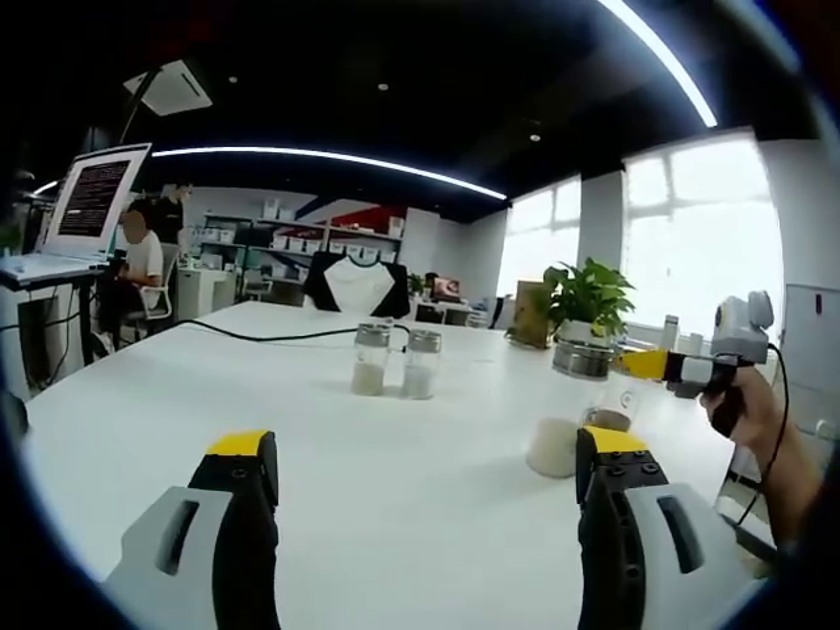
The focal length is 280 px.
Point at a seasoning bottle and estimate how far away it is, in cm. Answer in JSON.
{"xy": [424, 341], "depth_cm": 35.7}
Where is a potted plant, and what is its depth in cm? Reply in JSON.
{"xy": [587, 301], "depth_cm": 84.3}
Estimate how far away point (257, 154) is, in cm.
333.8
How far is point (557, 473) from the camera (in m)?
0.20
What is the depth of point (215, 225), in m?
3.92
